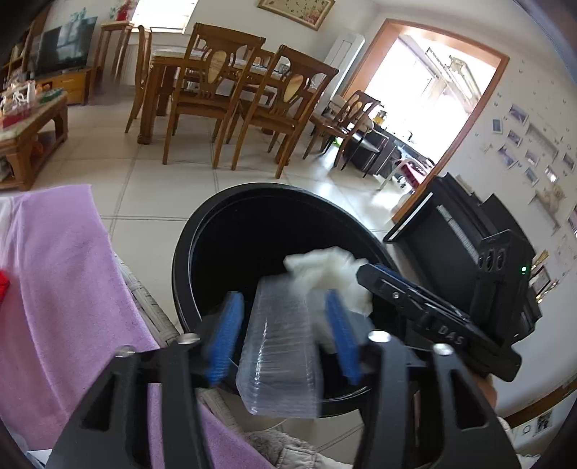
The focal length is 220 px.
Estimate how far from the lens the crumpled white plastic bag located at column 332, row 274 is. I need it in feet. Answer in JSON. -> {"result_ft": 0.7}
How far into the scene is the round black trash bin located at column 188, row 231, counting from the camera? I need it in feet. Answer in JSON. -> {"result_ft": 0.6}
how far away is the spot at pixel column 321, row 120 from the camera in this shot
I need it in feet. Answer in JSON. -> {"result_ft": 7.7}
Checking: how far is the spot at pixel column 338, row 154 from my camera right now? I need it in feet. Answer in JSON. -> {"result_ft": 8.8}
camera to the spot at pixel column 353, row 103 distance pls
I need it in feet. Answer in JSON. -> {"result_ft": 7.6}
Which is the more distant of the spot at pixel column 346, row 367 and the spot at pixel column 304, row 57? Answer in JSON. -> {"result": "spot at pixel column 304, row 57"}
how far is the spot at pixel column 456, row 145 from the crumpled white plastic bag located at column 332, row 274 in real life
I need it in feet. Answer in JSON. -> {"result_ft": 7.9}
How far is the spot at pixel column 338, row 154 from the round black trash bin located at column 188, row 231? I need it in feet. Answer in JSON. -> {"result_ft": 9.4}
